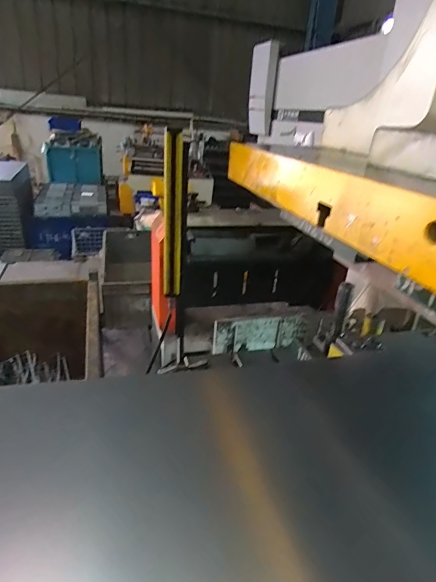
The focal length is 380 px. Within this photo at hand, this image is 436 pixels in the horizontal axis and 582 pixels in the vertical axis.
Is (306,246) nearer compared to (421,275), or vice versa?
(421,275)

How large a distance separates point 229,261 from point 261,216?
0.710ft

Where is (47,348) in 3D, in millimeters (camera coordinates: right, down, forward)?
(-916, 308, 2029)

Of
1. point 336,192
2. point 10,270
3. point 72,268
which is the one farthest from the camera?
point 72,268

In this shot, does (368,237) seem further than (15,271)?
No

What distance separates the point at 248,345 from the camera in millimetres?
1401

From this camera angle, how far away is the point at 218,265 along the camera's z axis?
1.475m

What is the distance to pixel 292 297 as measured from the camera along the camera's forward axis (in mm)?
1669

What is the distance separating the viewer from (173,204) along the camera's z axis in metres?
1.141

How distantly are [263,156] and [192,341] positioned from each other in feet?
2.998

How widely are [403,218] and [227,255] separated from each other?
3.463ft

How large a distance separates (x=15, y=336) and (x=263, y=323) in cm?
130.6

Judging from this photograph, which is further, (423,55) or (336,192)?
(423,55)

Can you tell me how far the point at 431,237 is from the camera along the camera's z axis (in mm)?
380

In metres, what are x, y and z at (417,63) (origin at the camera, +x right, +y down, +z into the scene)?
(0.362, -0.412, 0.684)

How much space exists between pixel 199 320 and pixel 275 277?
14.87 inches

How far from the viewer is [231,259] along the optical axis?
58.33 inches

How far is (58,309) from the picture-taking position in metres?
1.962

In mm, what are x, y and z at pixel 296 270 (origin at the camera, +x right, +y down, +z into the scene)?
(330, -84, 1576)

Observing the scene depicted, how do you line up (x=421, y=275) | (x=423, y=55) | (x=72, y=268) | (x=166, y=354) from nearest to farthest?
(x=421, y=275)
(x=423, y=55)
(x=166, y=354)
(x=72, y=268)

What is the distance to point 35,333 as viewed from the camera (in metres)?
1.962

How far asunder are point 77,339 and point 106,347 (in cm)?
63.6

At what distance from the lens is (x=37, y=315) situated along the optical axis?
6.297 feet
